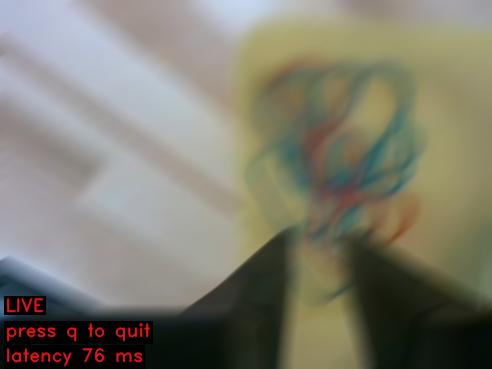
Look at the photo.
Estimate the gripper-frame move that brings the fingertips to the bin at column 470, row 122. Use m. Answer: right 0.113, up 0.018, forward 0.129
